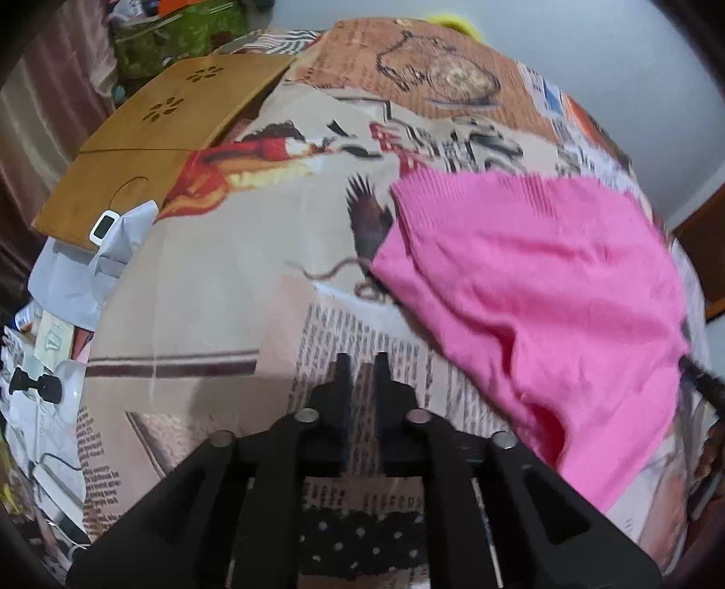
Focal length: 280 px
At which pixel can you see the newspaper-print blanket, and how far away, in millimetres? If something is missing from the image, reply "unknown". (218, 290), 139mm
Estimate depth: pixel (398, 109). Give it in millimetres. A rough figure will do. 320mm or so.
